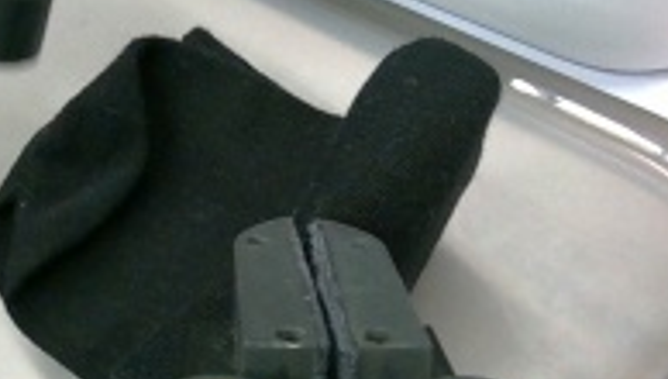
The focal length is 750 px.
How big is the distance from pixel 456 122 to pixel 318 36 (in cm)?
13.1

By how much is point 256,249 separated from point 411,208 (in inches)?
0.96

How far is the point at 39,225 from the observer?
0.179 metres

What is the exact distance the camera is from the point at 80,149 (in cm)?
19.3

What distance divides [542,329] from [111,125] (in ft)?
0.380

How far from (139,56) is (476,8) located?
0.302 ft

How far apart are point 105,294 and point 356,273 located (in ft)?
0.343

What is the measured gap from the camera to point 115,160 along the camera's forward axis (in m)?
0.189

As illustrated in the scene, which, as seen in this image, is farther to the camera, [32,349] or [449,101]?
[32,349]

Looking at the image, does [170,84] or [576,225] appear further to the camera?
[170,84]

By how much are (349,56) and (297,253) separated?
0.456 feet

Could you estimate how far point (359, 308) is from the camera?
0.262ft

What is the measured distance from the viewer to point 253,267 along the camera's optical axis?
0.286 feet

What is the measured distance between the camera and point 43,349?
0.556 feet

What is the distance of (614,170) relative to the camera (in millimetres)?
178

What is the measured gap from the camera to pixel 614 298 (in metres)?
0.159

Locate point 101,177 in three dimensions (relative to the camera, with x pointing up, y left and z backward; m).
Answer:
(0.003, 0.060, -0.187)

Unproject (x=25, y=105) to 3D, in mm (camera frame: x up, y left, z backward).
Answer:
(29, 104, -242)

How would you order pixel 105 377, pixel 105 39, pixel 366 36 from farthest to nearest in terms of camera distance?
1. pixel 105 39
2. pixel 366 36
3. pixel 105 377

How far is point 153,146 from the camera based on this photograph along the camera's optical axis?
195 millimetres

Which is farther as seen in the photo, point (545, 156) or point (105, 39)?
point (105, 39)

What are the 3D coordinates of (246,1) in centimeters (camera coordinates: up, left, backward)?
(6.2, 3.0, -25.0)

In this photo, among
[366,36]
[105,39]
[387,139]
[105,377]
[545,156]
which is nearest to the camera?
[387,139]
